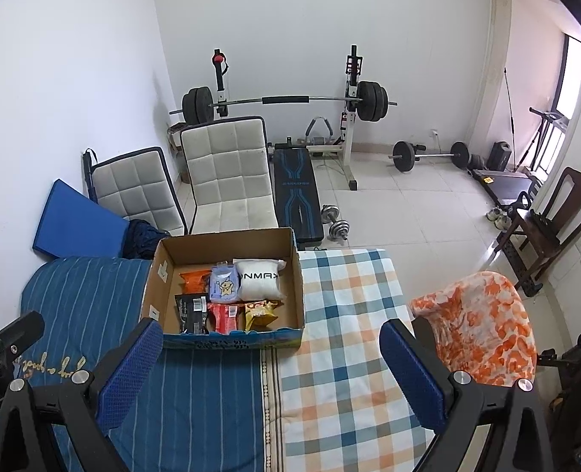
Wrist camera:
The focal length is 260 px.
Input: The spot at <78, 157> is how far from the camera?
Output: 84.7 cm.
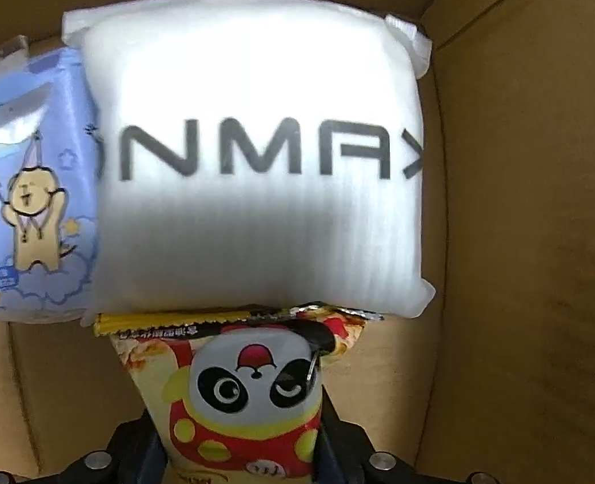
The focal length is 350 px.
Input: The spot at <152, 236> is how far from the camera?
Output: 7.4 cm.
